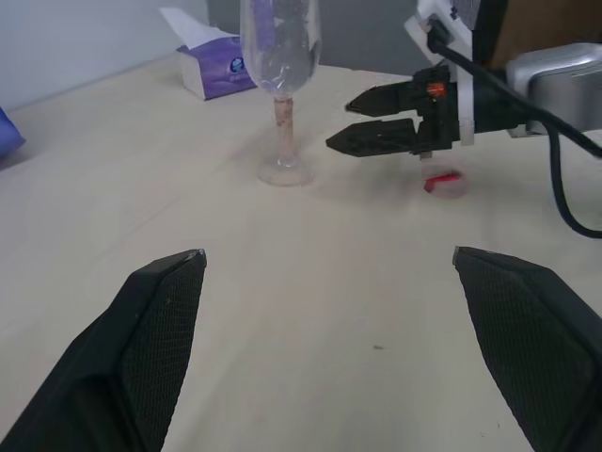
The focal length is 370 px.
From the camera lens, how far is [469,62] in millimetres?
256

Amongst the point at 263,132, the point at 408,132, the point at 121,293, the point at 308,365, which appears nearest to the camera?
the point at 121,293

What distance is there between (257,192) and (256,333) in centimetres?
16.4

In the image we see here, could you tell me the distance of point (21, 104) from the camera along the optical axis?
21.95 inches

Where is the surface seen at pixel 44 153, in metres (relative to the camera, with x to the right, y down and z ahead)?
(-0.307, -0.089, 0.439)

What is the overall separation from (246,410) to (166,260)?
0.456 feet

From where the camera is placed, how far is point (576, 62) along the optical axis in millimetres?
255

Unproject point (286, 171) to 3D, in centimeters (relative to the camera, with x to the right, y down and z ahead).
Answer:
(-1.6, -5.8, 38.9)

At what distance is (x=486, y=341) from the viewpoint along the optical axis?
0.09 meters

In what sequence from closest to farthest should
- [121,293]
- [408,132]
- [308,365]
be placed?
[121,293], [308,365], [408,132]

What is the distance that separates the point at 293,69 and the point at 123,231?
0.657ft

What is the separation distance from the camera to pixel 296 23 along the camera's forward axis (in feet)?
0.95

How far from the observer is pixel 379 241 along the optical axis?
30.0cm

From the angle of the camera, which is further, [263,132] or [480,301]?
[263,132]

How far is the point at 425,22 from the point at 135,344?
0.921 ft

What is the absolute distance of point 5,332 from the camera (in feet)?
0.79

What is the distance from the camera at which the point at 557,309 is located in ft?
0.21

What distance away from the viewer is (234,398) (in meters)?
0.20

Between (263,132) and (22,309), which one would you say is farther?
(263,132)

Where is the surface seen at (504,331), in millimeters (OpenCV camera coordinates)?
(43, 22, 79)

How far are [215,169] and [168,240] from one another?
0.386ft

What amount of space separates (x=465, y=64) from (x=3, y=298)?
1.200 feet

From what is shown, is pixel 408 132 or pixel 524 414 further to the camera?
pixel 408 132
